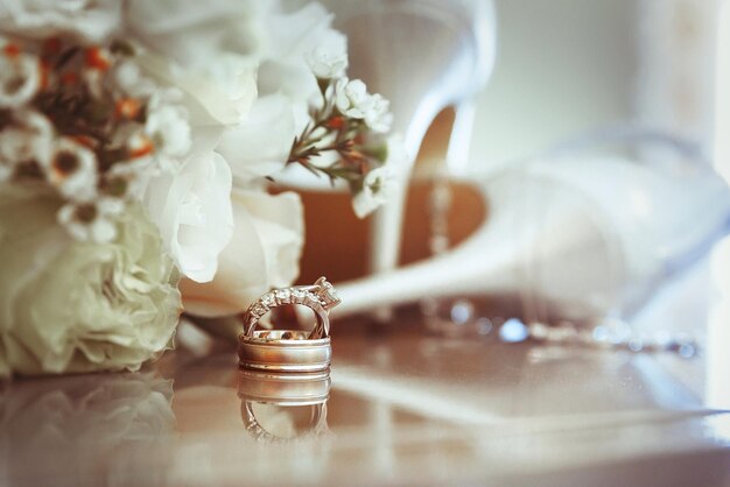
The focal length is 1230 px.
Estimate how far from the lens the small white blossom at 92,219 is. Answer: 0.302 m.
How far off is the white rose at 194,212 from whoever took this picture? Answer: 0.340 m.
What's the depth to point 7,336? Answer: 0.324 m.
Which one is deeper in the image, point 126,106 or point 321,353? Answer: Point 321,353.
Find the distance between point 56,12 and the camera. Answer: 0.298 m.
